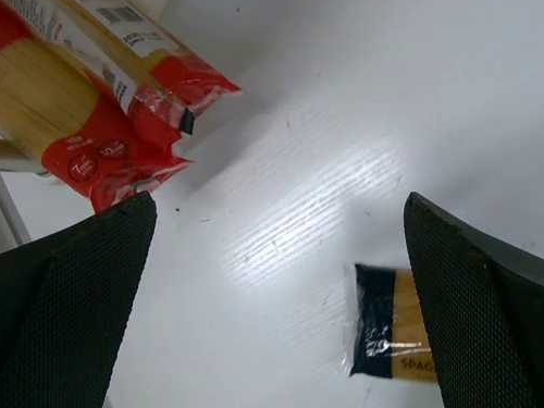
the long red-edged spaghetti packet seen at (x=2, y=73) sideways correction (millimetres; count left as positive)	222
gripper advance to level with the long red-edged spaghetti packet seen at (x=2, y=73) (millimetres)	172
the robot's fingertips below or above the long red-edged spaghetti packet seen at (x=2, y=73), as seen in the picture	below
